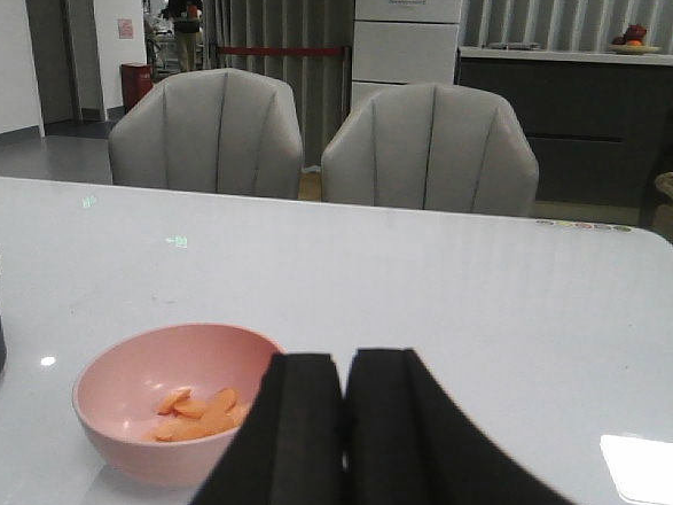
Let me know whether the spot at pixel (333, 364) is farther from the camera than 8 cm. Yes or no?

yes

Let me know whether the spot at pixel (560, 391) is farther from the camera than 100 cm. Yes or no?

no

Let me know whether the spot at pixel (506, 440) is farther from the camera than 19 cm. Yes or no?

yes

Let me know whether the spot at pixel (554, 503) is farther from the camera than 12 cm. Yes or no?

no

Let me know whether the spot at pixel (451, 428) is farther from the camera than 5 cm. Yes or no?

yes

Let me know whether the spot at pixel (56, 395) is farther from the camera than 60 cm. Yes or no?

no

